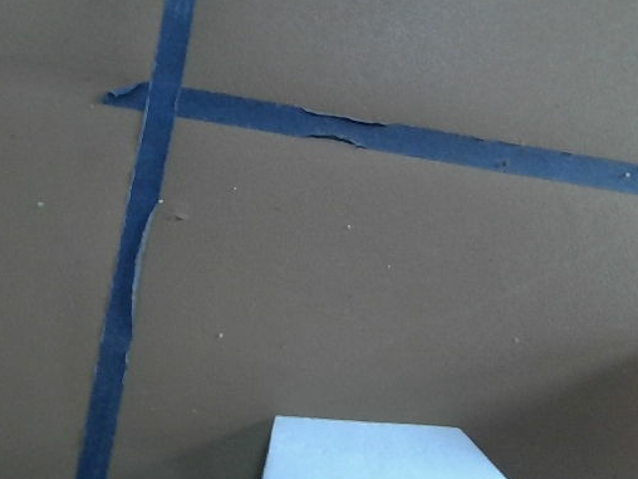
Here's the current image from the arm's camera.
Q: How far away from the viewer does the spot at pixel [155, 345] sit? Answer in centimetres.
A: 18.3 centimetres
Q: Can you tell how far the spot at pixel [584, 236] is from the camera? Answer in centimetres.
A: 18.8 centimetres
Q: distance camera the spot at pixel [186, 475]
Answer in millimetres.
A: 180 millimetres
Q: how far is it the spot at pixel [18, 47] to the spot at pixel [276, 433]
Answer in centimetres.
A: 14.5 centimetres
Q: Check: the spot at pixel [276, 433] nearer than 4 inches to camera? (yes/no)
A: No
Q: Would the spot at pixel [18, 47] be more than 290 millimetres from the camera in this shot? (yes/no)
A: No
